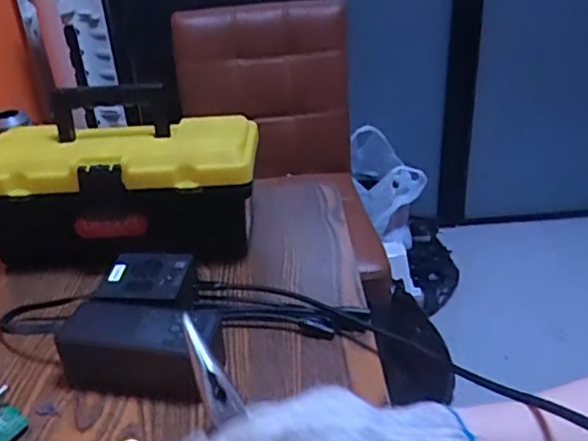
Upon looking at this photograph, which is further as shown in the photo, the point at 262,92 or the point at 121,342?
the point at 262,92

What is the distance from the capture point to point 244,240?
2.119 feet

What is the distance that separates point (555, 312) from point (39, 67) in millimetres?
1518

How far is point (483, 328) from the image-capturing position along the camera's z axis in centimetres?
166.5

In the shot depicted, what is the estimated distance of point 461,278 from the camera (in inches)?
68.01

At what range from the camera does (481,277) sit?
173.1cm

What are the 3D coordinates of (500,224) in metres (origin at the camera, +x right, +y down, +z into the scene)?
(0.647, 0.011, 1.902)

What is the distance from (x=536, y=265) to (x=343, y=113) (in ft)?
2.76

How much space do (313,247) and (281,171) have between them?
0.89 metres

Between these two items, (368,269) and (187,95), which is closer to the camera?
(368,269)

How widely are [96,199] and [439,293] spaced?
4.048ft

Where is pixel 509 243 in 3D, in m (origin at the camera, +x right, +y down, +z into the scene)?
(0.653, 0.069, 1.841)

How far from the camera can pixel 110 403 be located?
1.576 ft

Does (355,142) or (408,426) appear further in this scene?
(355,142)

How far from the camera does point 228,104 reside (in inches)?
58.18

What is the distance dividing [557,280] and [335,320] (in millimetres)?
1411

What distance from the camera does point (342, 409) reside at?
27.7cm

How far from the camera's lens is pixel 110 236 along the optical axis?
650 mm

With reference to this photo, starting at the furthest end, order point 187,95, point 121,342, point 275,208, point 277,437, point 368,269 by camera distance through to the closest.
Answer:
point 187,95
point 368,269
point 275,208
point 121,342
point 277,437

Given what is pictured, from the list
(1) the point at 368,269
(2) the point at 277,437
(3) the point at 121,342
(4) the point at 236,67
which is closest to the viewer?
(2) the point at 277,437

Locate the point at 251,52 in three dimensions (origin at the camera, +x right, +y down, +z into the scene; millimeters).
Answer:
(-114, -446, 1598)

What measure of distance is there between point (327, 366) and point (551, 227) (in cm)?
156.8

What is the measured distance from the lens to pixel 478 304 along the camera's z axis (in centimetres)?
168.8
